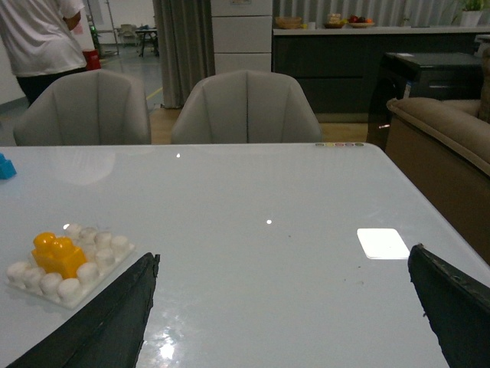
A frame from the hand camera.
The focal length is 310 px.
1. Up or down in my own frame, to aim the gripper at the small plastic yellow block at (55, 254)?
down
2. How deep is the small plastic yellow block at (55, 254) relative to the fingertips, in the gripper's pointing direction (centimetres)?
22.8 centimetres
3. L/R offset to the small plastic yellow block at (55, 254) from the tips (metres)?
left: 0.263 metres
